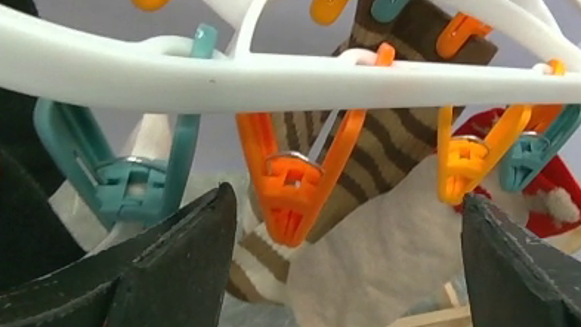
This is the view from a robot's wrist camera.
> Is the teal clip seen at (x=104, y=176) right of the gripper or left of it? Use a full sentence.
For alignment with the teal clip seen at (x=104, y=176), the direction of travel is left.
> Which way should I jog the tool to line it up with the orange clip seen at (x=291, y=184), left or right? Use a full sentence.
The lateral correction needed for the orange clip seen at (x=291, y=184) is to the left.
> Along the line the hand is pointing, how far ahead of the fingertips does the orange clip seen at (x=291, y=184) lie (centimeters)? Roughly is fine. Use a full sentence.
To be level with the orange clip seen at (x=291, y=184), the gripper must still advance 1 centimetre.
